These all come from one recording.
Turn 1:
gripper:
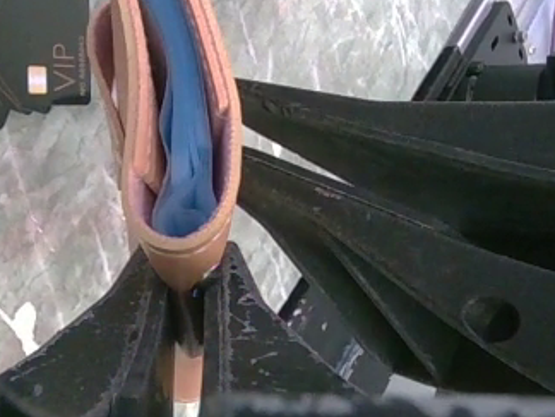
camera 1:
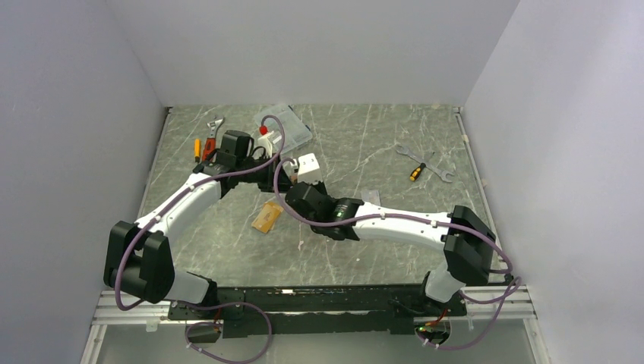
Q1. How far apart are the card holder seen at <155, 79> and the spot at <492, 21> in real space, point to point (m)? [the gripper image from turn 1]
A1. My estimate is 0.535 m.

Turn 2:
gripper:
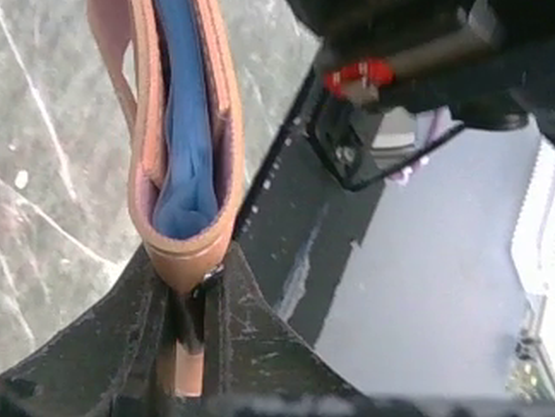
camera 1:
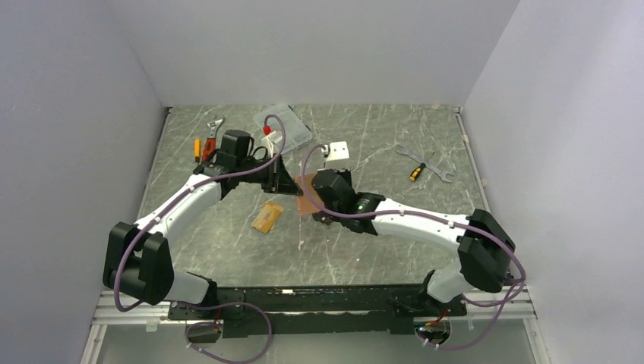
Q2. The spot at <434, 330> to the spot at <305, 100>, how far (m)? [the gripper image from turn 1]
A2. roughly 0.057 m

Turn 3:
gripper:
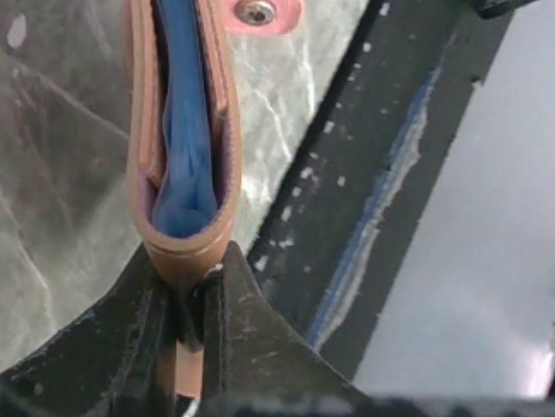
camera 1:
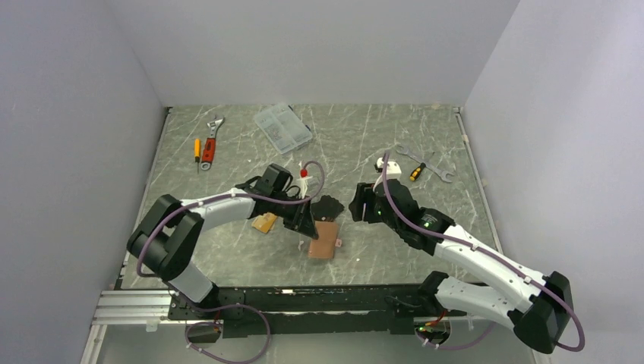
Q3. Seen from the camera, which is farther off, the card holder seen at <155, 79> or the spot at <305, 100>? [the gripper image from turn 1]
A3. It would be the spot at <305, 100>.

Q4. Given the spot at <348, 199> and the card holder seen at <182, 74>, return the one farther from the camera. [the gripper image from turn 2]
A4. The spot at <348, 199> is further away.

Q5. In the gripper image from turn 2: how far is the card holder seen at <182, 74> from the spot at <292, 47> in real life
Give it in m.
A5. The distance is about 0.408 m.

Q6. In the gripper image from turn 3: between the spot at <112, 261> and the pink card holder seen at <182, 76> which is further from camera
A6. The spot at <112, 261> is farther.

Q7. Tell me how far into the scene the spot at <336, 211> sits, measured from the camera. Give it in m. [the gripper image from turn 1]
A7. 0.151 m, roughly.

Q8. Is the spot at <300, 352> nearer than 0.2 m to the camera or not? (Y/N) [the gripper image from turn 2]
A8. Y

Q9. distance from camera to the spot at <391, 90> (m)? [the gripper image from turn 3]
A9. I'd say 0.350 m.

